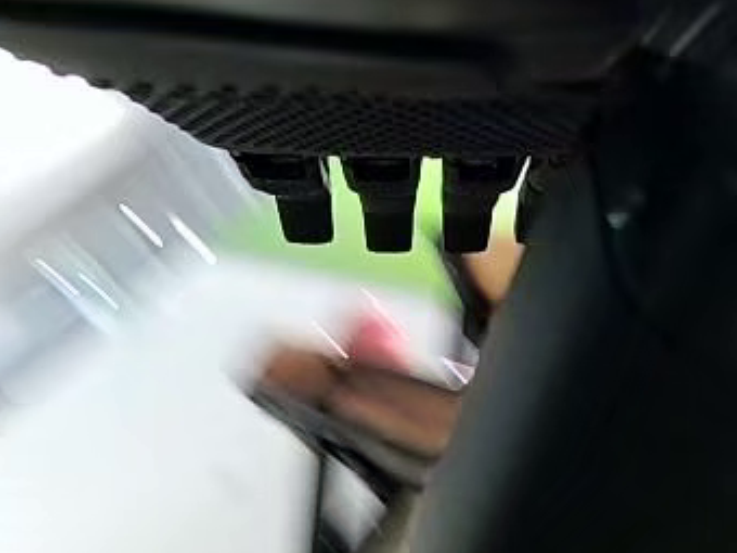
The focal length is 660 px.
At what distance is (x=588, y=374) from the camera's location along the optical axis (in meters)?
0.060

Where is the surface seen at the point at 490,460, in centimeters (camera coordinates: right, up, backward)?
(1.3, -2.0, -7.0)

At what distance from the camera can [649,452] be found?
2.31 inches

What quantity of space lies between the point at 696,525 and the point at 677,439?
0.033 feet

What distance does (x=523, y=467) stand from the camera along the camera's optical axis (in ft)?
0.215

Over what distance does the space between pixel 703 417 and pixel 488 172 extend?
0.065 m

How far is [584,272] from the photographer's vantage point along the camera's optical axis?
5.9 centimetres

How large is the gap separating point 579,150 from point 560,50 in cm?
1.1

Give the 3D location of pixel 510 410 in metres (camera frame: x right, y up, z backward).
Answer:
(0.015, -0.014, -0.067)

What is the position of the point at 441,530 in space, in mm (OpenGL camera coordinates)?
(9, -31, -79)

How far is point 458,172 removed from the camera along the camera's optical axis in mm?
118

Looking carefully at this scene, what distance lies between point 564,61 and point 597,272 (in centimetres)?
1.8

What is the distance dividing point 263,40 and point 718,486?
0.057 metres

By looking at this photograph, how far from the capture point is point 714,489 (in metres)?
0.058

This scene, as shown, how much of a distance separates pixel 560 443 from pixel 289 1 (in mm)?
46

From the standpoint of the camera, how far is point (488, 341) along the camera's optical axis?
0.073 meters

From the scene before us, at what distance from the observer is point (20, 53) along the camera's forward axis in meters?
0.067

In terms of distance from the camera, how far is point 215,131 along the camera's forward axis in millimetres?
88
